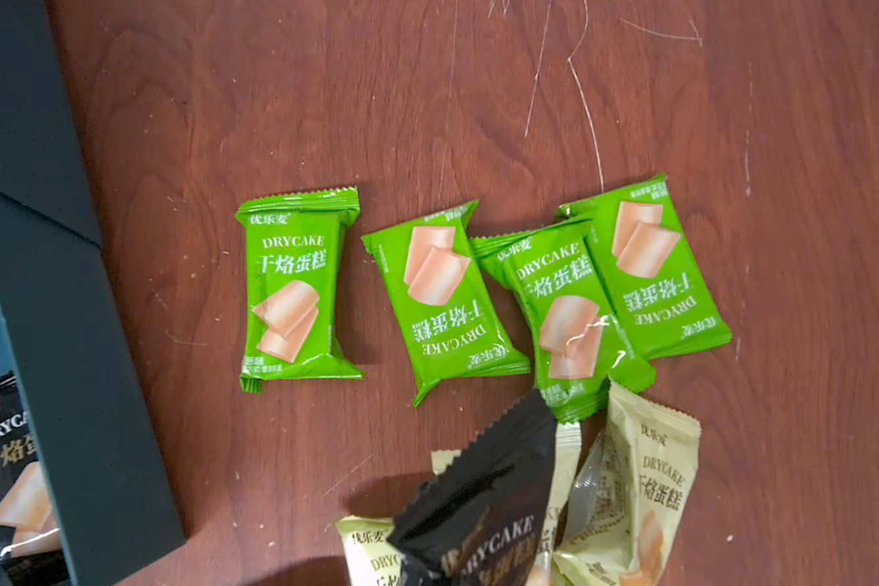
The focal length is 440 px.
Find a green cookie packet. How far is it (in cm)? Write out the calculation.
Pixel: (296, 223)
Endpoints: (297, 192), (302, 378)
Size in pixels = √((302 − 297)² + (378 − 192)²) = 186 px
True size ≈ 7.3 cm
Distance from the camera = focal length × true size / size in pixels = 440 × 7.3 / 186 = 17.3 cm
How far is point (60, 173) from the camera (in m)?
0.181
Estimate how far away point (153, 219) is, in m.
0.202
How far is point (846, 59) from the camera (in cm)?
21.5
